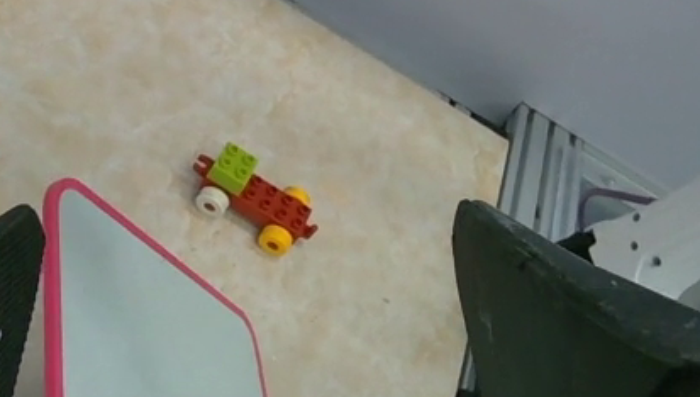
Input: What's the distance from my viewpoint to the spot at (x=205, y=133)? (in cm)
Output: 67.6 centimetres or so.
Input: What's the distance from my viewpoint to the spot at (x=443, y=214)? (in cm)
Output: 76.9 centimetres or so.
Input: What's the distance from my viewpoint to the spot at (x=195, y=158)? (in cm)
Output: 65.5 centimetres or so.
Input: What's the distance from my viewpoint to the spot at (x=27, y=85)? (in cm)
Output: 60.7 centimetres or so.
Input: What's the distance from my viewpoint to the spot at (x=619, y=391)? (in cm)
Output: 8.9 centimetres or so.
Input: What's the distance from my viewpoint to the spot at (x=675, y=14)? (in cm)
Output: 78.8 centimetres or so.
